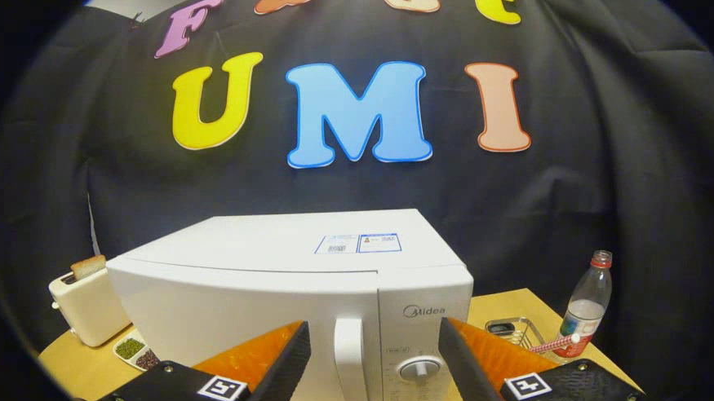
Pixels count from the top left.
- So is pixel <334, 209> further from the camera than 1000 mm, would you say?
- no
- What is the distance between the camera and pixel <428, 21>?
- 591 mm
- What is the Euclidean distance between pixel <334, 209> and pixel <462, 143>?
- 360 mm
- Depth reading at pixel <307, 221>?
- 369 mm
